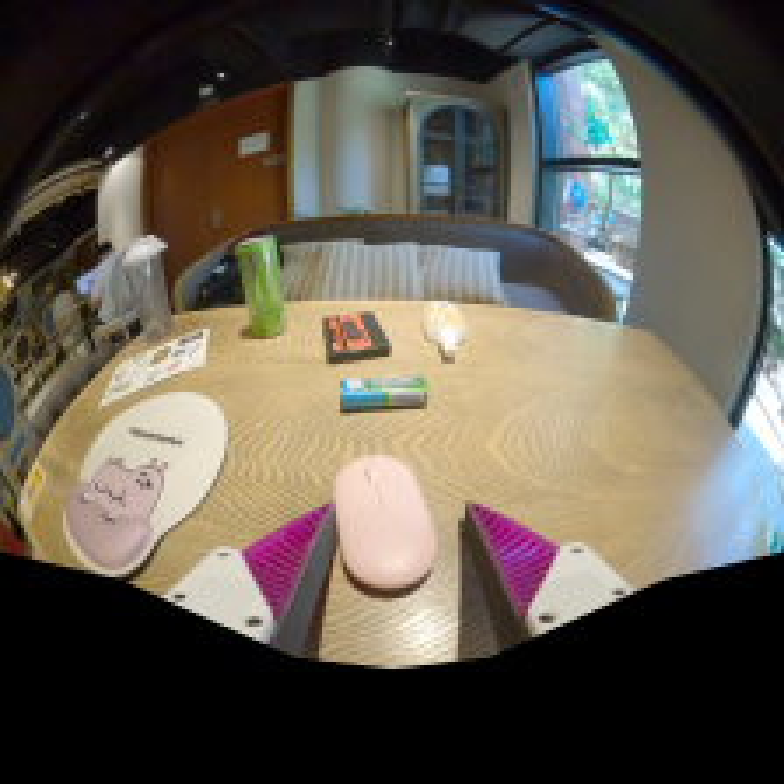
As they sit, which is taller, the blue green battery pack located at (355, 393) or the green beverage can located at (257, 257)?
The green beverage can.
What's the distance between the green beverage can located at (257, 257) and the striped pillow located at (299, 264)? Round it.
104 cm.
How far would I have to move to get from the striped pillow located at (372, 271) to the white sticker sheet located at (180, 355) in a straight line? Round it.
88 cm.
